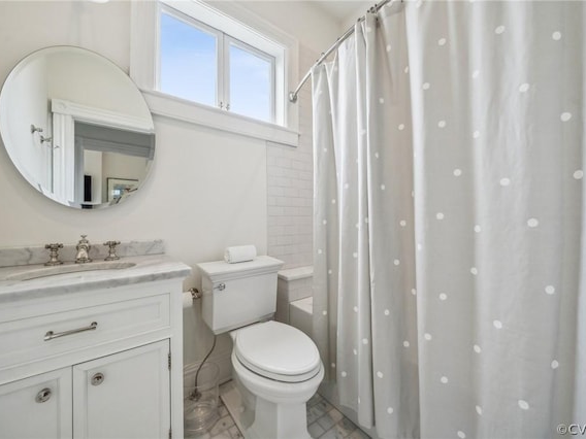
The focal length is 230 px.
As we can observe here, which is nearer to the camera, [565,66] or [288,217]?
[565,66]

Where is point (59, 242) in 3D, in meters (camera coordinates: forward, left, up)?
(1.10, 1.10, -0.11)

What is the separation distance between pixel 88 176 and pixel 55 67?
0.51m

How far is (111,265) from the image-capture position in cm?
109

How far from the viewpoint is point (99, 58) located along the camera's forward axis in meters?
1.18

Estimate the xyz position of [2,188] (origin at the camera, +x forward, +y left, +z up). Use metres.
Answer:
(1.00, 1.24, 0.14)

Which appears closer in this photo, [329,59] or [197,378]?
[197,378]

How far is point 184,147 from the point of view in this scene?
4.67 feet

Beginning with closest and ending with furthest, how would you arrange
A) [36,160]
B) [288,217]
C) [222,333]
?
[36,160], [222,333], [288,217]

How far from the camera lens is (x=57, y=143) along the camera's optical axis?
3.62 ft

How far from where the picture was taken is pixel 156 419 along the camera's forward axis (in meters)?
0.93

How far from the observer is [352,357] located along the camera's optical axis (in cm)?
116

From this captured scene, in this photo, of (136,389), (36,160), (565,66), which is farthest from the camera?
(36,160)

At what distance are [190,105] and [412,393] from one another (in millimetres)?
1881

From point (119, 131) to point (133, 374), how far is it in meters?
1.16

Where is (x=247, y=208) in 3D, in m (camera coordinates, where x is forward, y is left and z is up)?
(1.67, 0.33, 0.08)

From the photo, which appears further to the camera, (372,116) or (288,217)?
(288,217)

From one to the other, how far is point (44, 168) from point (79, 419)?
104cm

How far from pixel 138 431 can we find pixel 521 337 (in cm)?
136

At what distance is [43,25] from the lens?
107cm

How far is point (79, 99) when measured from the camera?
115 centimetres

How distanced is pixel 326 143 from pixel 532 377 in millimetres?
1212

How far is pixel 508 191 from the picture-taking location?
2.26 ft
